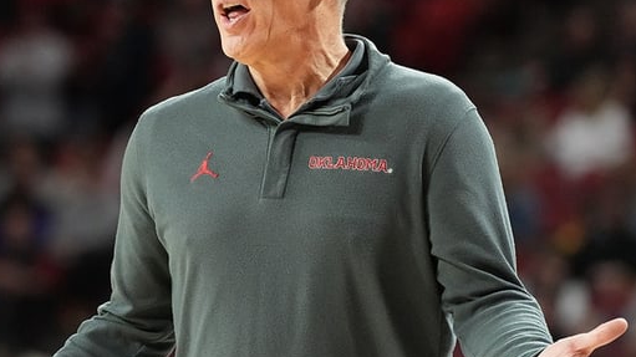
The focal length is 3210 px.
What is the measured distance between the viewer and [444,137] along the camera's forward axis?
781 cm

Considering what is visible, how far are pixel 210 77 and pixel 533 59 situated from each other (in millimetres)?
4338

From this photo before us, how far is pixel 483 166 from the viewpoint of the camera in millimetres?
7794

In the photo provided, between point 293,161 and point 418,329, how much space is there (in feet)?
1.72

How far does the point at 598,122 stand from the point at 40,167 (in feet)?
18.0

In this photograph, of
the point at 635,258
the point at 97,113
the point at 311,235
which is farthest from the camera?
the point at 97,113

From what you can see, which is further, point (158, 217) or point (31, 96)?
point (31, 96)

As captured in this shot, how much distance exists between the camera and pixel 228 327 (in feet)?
25.9

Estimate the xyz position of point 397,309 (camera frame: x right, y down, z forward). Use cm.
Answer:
(19, 32, 782)

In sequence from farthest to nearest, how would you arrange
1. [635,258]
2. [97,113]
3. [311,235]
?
[97,113] > [635,258] > [311,235]

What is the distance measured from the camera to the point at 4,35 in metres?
33.8

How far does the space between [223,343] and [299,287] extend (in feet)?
0.91

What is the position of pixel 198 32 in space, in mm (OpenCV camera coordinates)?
(-1248, -1521, 33492)

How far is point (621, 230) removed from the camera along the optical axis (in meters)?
24.5

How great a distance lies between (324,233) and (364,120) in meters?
0.40

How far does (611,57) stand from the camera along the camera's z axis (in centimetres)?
2889

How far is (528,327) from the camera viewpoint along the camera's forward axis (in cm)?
723

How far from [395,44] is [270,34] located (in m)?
23.5

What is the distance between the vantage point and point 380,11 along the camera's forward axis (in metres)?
31.7

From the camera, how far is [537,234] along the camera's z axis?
25.5 metres

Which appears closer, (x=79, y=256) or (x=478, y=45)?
(x=79, y=256)

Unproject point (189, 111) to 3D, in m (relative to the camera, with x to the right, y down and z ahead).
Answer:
(-0.34, -0.18, 8.56)

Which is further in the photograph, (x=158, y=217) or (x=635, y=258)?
(x=635, y=258)
